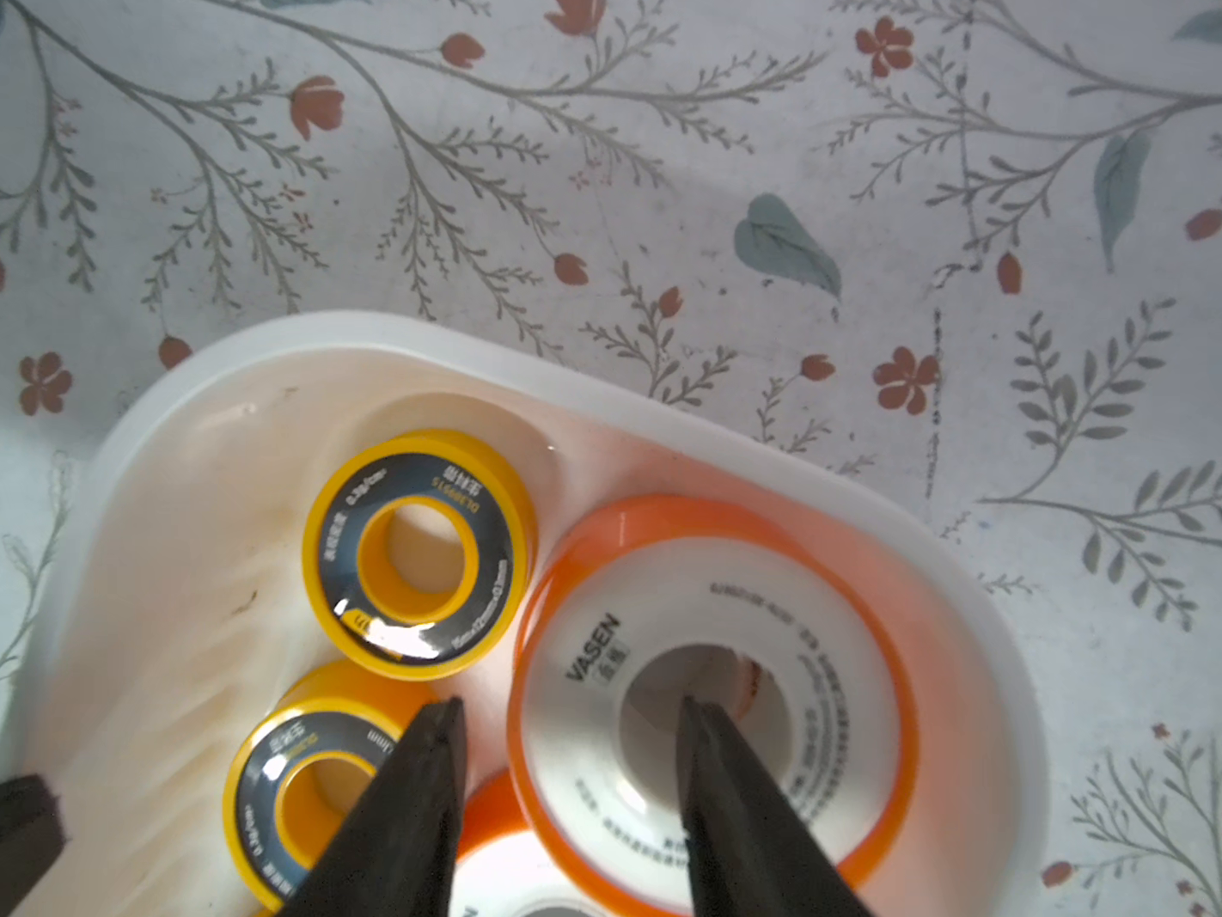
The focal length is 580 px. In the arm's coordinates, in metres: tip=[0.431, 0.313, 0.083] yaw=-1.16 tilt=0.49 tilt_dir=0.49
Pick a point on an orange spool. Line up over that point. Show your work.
Orange spool: pixel (663, 570)
Going straight down, the gripper lands at: (573, 703)
Offset right in the image ~ 0.017 m
Offset up in the image ~ 0.023 m
Image right, in the arm's axes = (cos(yaw), sin(yaw)) = (cos(-1.16), sin(-1.16)) = (0.399, -0.917)
Image up, in the arm's axes = (-sin(yaw), cos(yaw)) = (0.917, 0.399)
Move = offset right * image right + offset up * image up = 0.017 * (0.399, -0.917) + 0.023 * (0.917, 0.399) = (0.028, -0.006) m
New position = tip + move = (0.431, 0.313) + (0.028, -0.006) = (0.459, 0.307) m
Length of the move = sqrt(0.028**2 + (-0.006)**2) = 0.029 m
Lined up before moving (within 0.02 m)? 0.029 >= 0.02, so no
